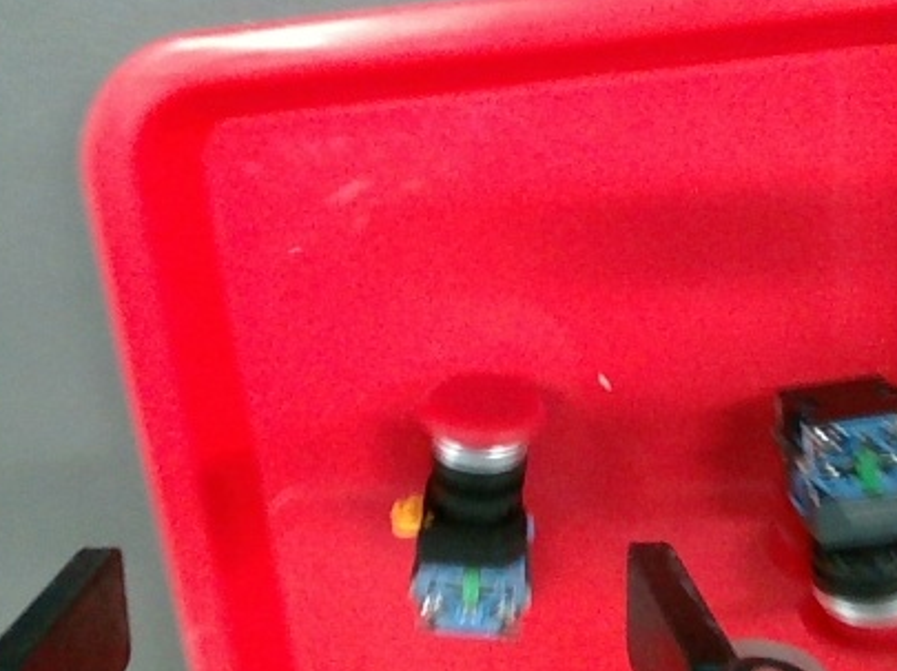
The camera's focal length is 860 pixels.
the red-capped button lateral side relative to the gripper = right
the red tray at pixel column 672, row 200 lateral offset relative to the gripper = 8.0 centimeters right
hand-cam up/down offset from the tool axis to the red tray = 7.7 centimeters up
the red tray forward distance from tips along the tool axis = 9.6 centimeters
wrist image vertical delta from the gripper's centerline to the red-capped button = 1.4 centimeters up
end effector to the red-capped button axial = 9.7 centimeters
